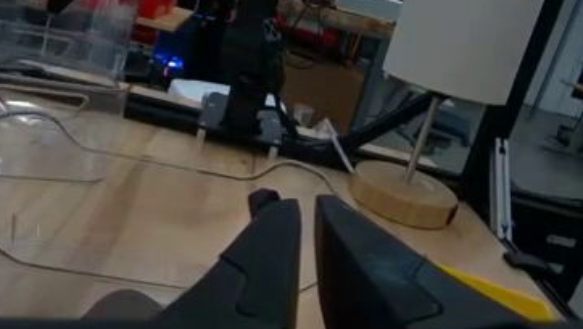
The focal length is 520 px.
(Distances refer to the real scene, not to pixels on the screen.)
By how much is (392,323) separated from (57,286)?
14.14 inches

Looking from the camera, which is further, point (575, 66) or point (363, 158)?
point (575, 66)

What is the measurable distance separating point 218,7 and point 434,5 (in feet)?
7.964

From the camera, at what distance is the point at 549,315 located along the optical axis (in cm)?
44.4

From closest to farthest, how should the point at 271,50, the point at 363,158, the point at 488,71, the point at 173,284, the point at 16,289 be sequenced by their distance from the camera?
the point at 16,289, the point at 173,284, the point at 488,71, the point at 271,50, the point at 363,158

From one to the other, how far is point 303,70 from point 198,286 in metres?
2.502

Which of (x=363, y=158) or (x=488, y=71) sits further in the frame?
(x=363, y=158)

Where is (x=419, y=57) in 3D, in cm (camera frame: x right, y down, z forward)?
(15.3, -12.9, 62.7)

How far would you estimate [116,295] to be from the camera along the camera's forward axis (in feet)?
1.236

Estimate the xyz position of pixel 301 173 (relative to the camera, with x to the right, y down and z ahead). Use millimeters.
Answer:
(13, 11, 721)

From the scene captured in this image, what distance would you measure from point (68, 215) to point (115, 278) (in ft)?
0.326

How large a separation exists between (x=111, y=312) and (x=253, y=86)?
1.452 ft

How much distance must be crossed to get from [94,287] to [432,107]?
46.1 centimetres

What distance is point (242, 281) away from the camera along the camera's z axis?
0.069m

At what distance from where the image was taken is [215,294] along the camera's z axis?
66mm

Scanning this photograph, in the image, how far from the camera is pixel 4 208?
435 millimetres

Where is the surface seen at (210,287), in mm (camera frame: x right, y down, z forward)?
(-11, 16, 67)

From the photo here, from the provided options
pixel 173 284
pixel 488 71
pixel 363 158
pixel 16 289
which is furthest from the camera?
pixel 363 158

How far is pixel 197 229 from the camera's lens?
0.503 metres

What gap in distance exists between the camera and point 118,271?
406 mm

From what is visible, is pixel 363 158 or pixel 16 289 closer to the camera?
pixel 16 289

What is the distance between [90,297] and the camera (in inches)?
14.52

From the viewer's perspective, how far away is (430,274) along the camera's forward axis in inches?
2.88
